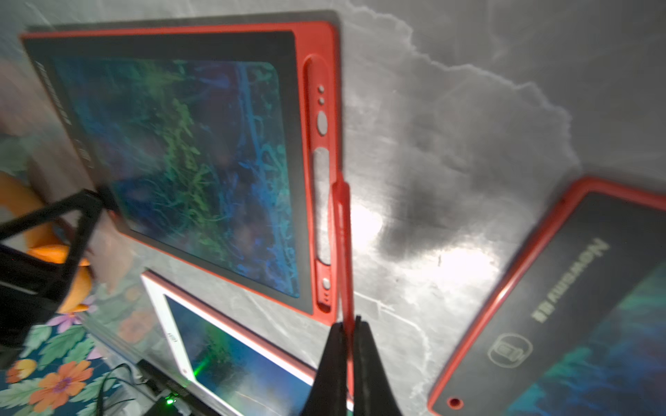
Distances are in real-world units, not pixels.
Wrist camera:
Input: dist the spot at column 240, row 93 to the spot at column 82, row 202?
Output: 19.0 cm
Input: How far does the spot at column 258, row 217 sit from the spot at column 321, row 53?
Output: 8.2 cm
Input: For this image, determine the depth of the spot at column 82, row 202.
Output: 18.8 cm
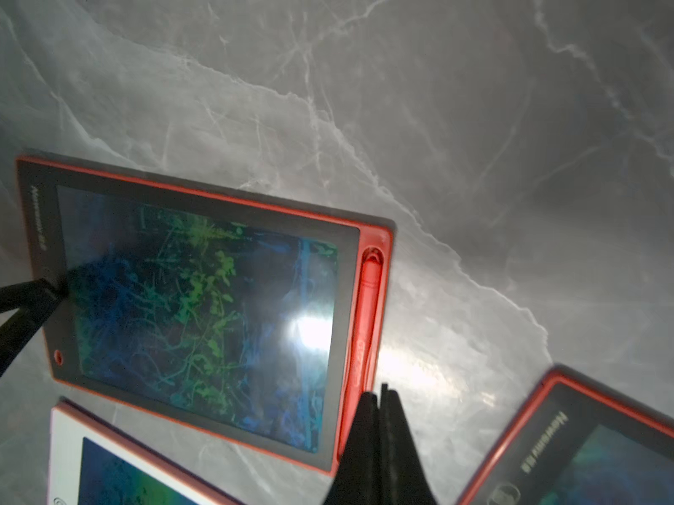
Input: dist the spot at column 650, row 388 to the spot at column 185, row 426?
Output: 25.6 cm
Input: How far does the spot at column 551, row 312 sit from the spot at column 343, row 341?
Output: 9.7 cm
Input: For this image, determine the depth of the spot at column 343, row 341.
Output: 14.6 cm
